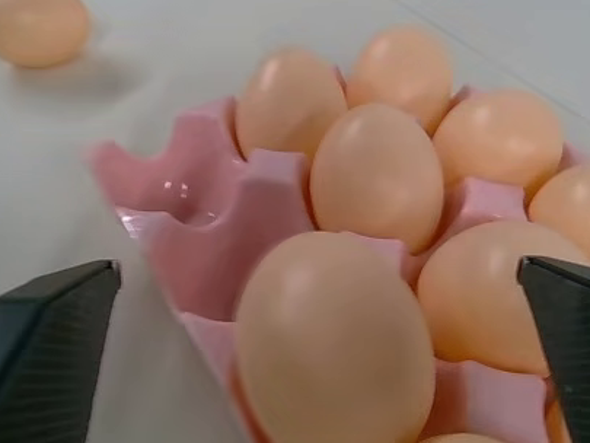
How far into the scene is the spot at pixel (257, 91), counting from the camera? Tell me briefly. The spot at pixel (257, 91) is at a depth of 19.9 cm.
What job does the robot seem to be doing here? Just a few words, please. Placing eggs in a tray
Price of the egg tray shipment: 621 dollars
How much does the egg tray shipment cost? The egg tray shipment costs 621 dollars.
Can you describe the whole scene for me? A pink tray holding several light brown eggs sits on a pale surface, with at least one of its cups empty. Another egg lies outside the tray in the upper left corner. Two dark gripper fingers show at the left and right edges of the view.
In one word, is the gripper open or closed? Open
